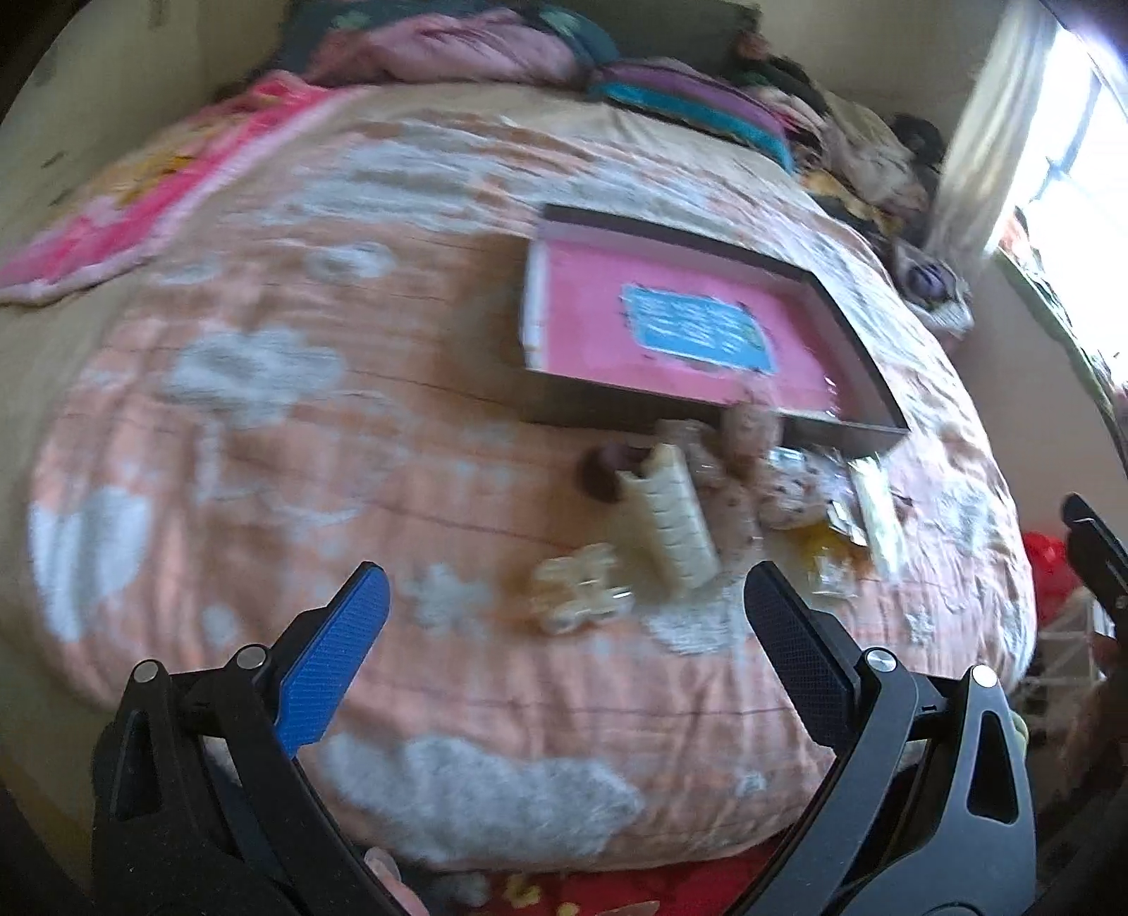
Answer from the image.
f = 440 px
Suppose two grippers wait at opposite side edges of the image. Which one, right or left, has the longer reach to the dotted fabric bow?
=> Left
If I stand where the camera is, which way do I move my hand to go from the pale pearl hair clip to the dotted fabric bow, right or left?
=> Right
